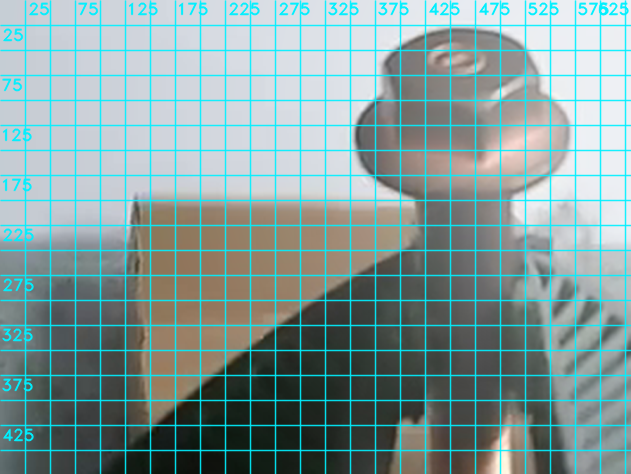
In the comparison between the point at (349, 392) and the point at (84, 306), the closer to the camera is the point at (349, 392).
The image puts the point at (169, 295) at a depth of 43.0 cm.
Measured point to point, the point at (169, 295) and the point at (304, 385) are 32.4 cm apart.
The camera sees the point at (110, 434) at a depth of 37.7 cm.
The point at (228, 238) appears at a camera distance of 42.3 cm.
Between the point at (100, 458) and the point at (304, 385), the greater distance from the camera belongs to the point at (100, 458).
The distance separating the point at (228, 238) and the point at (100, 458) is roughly 9.6 cm.
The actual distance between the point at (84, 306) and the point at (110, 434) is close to 8.3 cm.
